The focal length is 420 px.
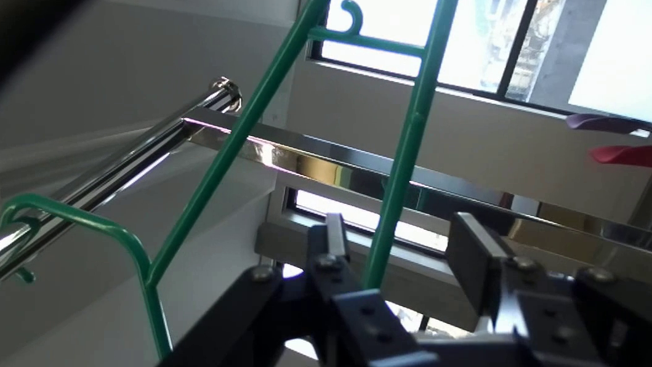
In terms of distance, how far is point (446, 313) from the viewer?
3709 mm

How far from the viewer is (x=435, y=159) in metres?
3.466

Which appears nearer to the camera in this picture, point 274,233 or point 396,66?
point 396,66

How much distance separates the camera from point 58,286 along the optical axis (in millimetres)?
1508

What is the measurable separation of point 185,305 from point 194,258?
0.376 meters

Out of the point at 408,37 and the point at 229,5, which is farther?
the point at 408,37

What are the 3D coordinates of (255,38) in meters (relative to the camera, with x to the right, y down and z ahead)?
(-0.353, -0.721, 2.092)

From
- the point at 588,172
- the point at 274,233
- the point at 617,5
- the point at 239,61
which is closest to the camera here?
the point at 239,61

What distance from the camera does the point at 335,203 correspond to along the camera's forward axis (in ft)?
13.724

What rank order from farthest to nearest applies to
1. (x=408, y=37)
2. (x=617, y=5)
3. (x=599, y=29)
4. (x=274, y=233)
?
(x=274, y=233), (x=408, y=37), (x=599, y=29), (x=617, y=5)

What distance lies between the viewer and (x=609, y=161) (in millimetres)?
1763

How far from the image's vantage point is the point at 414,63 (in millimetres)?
3529

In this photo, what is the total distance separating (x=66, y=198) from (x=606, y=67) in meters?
2.645

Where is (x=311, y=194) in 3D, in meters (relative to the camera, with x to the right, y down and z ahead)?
(-0.135, 0.102, 3.953)

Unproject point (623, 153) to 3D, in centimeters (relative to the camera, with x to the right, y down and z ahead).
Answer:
(119.2, -11.9, 172.4)

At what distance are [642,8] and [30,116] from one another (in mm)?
2496

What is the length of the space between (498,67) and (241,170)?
2.222 metres

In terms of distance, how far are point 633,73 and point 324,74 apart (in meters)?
2.263

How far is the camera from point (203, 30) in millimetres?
1691

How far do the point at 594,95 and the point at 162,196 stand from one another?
2264 mm

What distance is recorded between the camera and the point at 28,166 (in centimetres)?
113.8

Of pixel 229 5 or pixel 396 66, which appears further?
pixel 396 66

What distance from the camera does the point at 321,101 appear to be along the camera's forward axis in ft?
12.052
